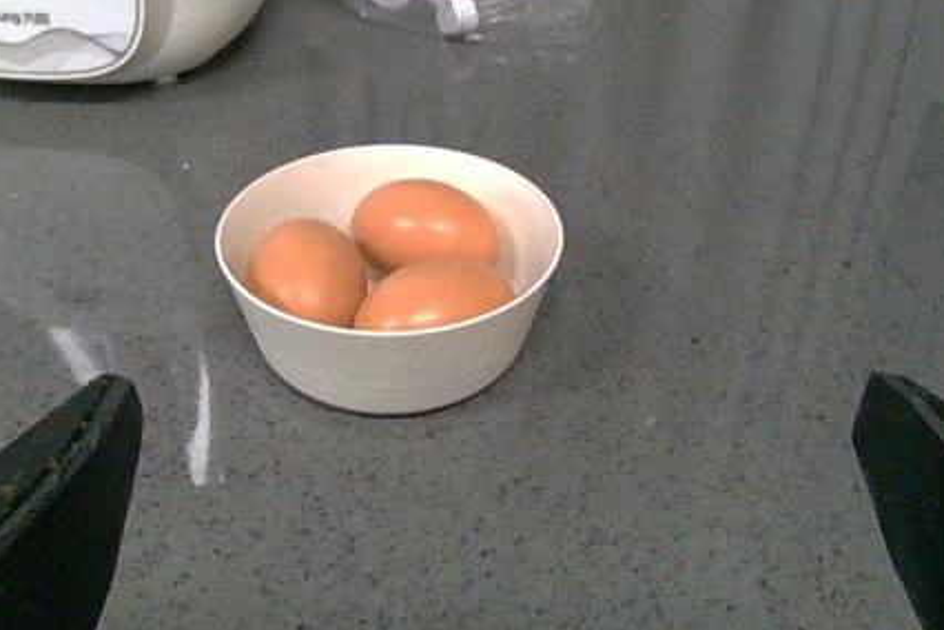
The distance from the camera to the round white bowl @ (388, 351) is 261 mm.
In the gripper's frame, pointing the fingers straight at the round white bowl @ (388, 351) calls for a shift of 15 mm to the left and 100 mm down.
